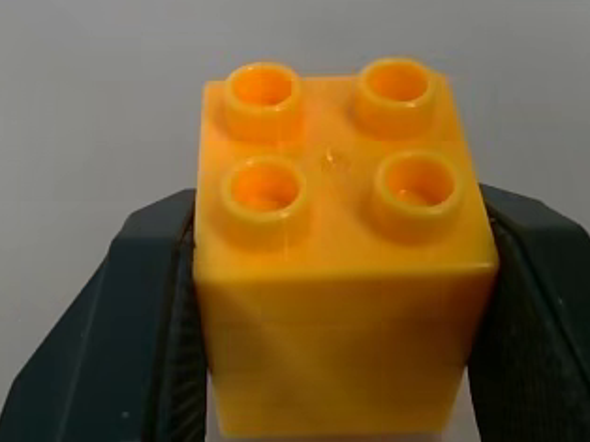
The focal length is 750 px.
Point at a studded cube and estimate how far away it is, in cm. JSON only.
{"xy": [341, 251], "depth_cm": 7.6}
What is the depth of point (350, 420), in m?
0.098
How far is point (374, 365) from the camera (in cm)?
8.7
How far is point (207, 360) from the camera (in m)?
0.085
